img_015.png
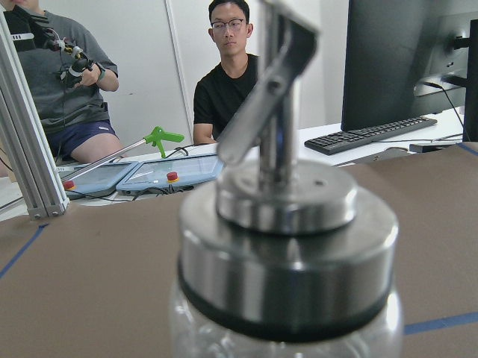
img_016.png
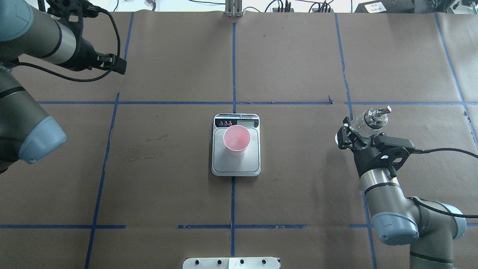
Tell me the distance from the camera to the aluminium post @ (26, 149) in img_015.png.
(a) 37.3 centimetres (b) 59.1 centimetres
b
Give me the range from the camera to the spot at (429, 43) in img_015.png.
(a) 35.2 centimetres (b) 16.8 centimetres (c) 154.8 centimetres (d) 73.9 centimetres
d
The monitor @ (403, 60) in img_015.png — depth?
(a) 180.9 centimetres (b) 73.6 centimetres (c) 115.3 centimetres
b
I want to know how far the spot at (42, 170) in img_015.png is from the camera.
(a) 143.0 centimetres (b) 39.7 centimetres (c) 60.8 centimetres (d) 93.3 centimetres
c
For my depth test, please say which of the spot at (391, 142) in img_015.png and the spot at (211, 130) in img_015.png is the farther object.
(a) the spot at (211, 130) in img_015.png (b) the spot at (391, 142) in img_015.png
a
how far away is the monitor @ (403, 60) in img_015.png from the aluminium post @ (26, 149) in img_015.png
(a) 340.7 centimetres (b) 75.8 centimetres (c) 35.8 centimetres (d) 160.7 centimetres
b
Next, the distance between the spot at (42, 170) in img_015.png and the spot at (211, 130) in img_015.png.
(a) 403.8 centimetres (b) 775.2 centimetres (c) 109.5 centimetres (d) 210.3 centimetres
c
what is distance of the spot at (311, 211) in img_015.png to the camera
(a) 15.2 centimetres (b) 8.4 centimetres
a
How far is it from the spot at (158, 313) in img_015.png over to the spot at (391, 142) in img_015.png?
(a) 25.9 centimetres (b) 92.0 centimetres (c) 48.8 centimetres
b
